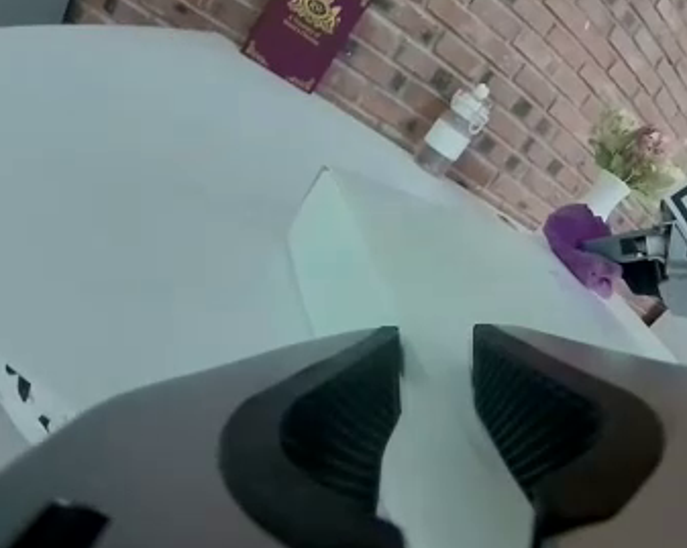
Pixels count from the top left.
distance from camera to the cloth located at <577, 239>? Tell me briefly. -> Depth: 31.7 centimetres.
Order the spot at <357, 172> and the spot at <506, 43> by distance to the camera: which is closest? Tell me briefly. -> Pretty sure it's the spot at <357, 172>.
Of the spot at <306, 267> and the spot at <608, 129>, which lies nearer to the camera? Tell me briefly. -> Pretty sure it's the spot at <306, 267>.
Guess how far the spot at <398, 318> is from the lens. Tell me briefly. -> Looks like 12.2 centimetres.
